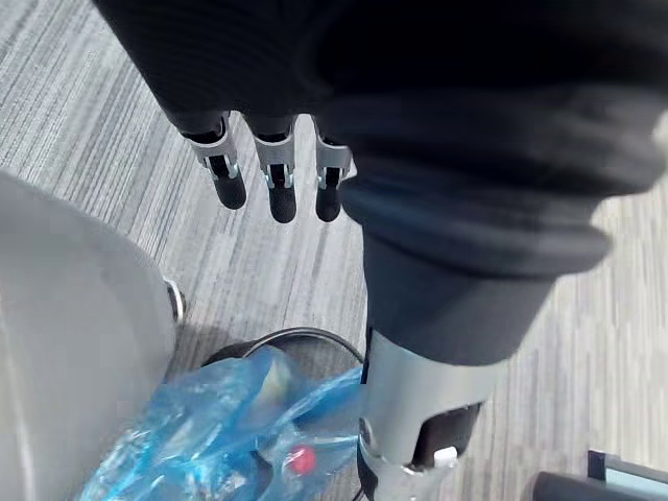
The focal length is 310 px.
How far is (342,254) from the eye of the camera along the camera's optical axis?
61.4 cm

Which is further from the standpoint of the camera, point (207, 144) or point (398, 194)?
point (207, 144)

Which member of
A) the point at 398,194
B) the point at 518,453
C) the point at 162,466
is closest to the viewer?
the point at 398,194

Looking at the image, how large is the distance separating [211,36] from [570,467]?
121.0 centimetres

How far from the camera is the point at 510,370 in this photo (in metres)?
0.802

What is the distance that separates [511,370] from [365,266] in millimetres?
887

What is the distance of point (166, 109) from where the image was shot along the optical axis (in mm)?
91

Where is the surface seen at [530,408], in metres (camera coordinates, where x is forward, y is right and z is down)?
(0.820, 0.485, 0.385)

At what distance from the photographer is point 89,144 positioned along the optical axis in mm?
448

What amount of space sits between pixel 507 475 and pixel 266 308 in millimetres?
701

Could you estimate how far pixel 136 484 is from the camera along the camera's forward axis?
23.5 centimetres

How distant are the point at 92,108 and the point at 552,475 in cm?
125.8

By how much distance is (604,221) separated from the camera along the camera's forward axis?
115.6 cm

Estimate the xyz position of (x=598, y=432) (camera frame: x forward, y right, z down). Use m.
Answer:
(0.958, 0.776, 0.525)

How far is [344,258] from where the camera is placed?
614 millimetres

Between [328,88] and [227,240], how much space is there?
0.492 metres

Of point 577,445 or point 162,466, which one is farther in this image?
point 577,445

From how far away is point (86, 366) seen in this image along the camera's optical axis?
0.180m

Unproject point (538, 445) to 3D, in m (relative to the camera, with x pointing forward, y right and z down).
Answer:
(0.815, 0.502, 0.477)

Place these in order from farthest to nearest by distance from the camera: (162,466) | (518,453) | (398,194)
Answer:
(518,453) → (162,466) → (398,194)

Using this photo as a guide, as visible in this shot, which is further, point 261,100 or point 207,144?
point 207,144

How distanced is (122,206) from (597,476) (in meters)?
1.348

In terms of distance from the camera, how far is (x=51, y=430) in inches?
6.19
